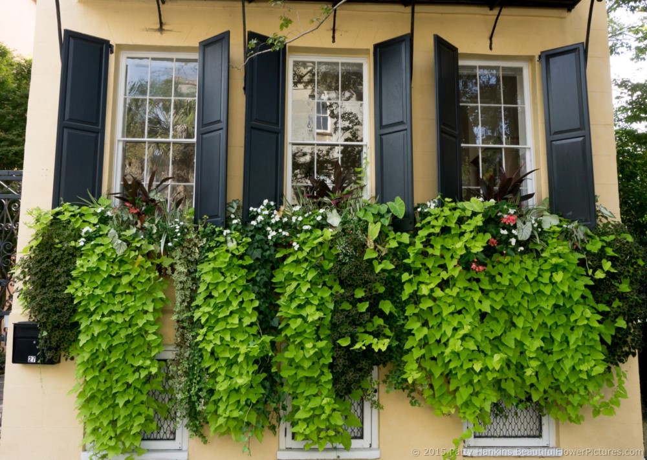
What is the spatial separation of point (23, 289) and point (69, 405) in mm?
1165

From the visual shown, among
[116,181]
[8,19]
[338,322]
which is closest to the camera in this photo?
[338,322]

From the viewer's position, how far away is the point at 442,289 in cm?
425

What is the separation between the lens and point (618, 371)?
4.20 meters

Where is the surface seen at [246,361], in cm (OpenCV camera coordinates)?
(-67, 113, 394)

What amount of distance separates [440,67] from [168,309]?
3.62m

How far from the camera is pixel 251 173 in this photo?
4371 millimetres

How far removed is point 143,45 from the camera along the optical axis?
4824mm

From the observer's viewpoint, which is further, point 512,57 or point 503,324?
point 512,57

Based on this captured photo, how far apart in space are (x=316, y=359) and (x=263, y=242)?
114cm

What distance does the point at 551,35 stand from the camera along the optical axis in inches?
197

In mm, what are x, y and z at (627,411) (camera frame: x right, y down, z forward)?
(2961, 1769, 4438)

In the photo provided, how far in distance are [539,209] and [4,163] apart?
10.8 metres

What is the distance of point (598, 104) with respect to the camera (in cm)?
485

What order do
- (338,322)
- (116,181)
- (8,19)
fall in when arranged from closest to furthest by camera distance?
(338,322), (116,181), (8,19)

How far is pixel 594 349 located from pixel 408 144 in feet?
8.25

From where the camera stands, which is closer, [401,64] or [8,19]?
[401,64]

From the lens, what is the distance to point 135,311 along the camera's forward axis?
160 inches

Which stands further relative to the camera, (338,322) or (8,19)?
(8,19)

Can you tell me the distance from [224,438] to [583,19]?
5756mm

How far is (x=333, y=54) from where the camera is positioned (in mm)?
5004

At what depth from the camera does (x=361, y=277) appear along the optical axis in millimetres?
4043

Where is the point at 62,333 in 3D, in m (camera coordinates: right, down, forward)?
(-2.31, 0.92, 4.03)
